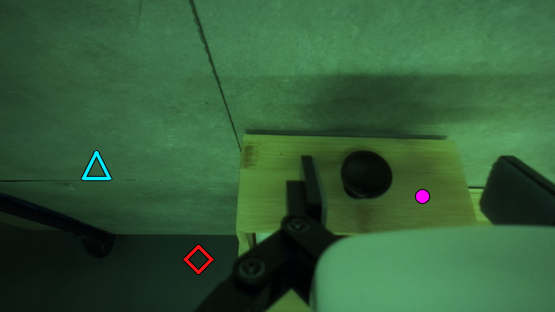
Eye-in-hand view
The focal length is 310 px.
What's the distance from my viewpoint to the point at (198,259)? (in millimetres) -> Somewhere near 610 millimetres.
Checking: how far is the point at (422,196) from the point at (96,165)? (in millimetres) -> approx 284 millimetres
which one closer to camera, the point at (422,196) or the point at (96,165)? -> Looks like the point at (422,196).
